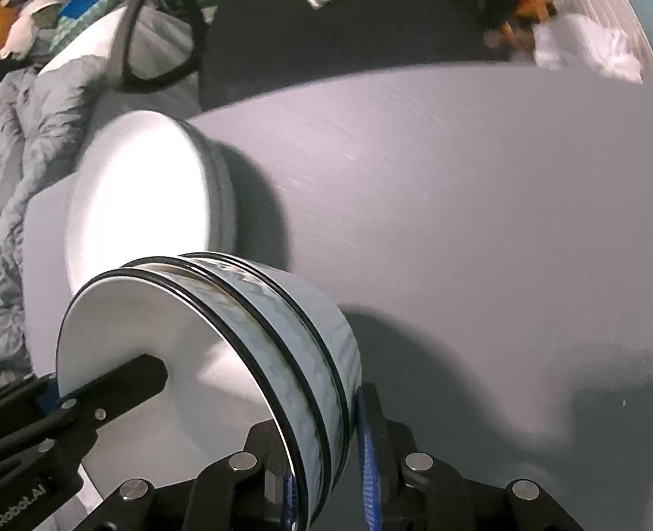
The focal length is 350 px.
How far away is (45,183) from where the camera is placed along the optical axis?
64.1 cm

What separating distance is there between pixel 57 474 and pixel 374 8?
0.568 metres

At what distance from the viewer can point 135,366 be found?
122 millimetres

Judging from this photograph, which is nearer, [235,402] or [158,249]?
[235,402]

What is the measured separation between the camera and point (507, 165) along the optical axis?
6.62 inches

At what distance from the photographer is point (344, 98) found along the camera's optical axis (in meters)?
0.202

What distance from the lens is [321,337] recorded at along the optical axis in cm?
10.6

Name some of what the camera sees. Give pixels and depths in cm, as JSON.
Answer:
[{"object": "table", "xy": [513, 221], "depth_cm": 16.8}, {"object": "plate", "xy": [139, 198], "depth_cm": 25.5}]

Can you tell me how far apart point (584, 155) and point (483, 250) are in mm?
84

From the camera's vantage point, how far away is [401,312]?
19.2 centimetres

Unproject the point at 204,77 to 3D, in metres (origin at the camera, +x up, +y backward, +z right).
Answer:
(0.324, -0.517, -0.203)

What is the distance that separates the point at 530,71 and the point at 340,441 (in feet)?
0.701

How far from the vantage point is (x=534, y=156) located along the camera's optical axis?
0.532 ft

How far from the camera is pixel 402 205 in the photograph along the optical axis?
0.191 meters

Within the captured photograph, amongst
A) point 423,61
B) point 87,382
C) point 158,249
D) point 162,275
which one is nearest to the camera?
point 162,275

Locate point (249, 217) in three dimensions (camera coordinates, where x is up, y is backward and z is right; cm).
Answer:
(3.2, -22.7, -5.0)

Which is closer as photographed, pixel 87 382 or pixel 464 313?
pixel 87 382

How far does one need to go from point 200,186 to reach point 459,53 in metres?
0.379
